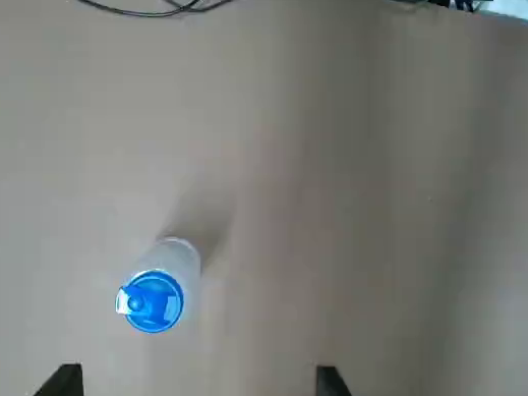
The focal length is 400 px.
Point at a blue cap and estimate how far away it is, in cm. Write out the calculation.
Position in the image: (152, 299)
Opposite edges: (130, 323), (174, 279)
Span in pixels = sqrt((174 - 130)**2 + (323 - 279)**2) = 62 px
Physical span ~ 6.5 cm
Distance = focal length * physical span / span in pixels = 400 * 6.5 / 62 = 41.9 cm
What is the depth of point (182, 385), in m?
0.662
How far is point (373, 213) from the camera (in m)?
0.649
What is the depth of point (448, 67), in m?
0.627
